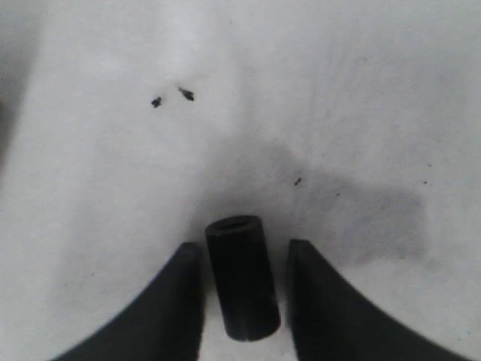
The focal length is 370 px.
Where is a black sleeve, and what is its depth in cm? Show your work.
Pixel: (242, 289)
Endpoints: (231, 216), (255, 340)
Span in the image = sqrt((255 - 231)^2 + (340 - 216)^2) = 126 px
Physical span: about 3.6 cm
Distance from the camera = focal length * physical span / span in the image = 370 * 3.6 / 126 = 10.6 cm
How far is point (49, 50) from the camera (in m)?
0.113
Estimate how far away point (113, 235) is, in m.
0.117
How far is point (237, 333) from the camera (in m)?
0.108
